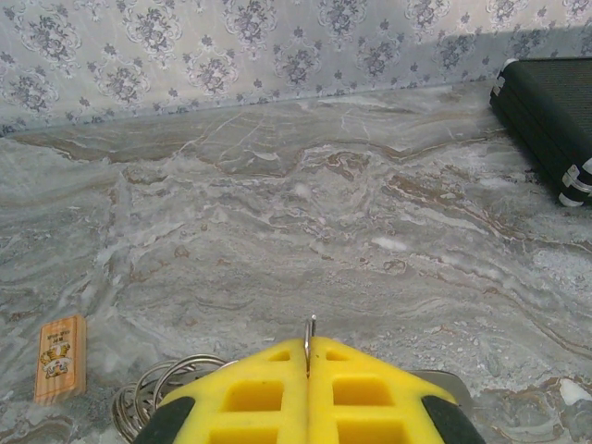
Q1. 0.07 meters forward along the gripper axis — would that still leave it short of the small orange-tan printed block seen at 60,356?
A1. yes

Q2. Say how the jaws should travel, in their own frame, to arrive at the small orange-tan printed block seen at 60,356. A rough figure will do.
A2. In the end effector's own frame, reaching the small orange-tan printed block seen at 60,356 takes a move of 0.19 meters left, 0.14 meters down and 0.13 meters forward.

